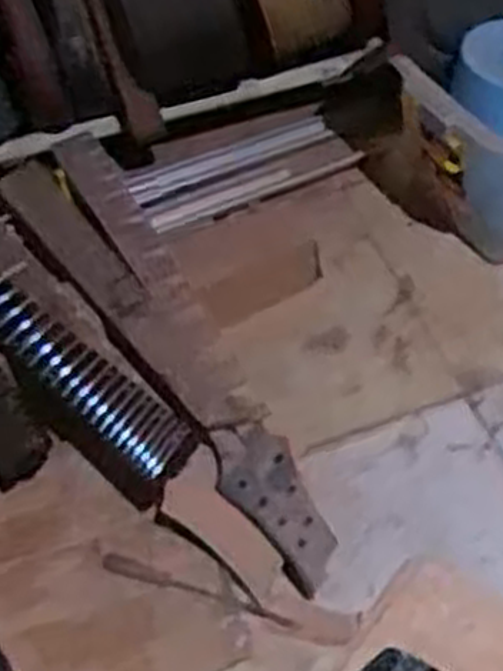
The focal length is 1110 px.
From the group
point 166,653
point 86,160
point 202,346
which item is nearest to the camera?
point 166,653

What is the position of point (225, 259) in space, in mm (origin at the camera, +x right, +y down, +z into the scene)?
(-33, -97, 1413)

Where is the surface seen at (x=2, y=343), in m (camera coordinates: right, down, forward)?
(-0.275, 0.007, 1.270)

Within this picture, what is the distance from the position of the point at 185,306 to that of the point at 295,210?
0.26 metres

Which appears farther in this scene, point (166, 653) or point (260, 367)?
point (260, 367)

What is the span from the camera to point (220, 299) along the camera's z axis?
136.3cm

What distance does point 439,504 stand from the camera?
121.0 cm

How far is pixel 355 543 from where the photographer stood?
1180 millimetres

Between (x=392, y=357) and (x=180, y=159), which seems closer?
(x=392, y=357)

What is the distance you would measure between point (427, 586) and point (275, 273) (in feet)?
2.41

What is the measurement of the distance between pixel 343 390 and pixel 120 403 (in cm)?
26.9

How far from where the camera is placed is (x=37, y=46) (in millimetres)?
1540

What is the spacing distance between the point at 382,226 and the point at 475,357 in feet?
0.75

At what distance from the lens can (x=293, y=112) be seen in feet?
5.18

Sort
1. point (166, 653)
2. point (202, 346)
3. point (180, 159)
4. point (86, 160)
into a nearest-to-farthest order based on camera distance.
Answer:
point (166, 653) < point (202, 346) < point (86, 160) < point (180, 159)

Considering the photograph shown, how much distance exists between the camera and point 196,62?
59.54 inches

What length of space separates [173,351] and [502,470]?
38.8 cm

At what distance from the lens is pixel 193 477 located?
118.9 cm

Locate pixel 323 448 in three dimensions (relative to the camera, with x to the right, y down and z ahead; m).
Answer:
(0.082, 0.126, 1.259)

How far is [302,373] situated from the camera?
1.35 metres

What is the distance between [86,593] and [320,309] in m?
0.44

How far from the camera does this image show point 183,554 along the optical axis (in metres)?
1.18
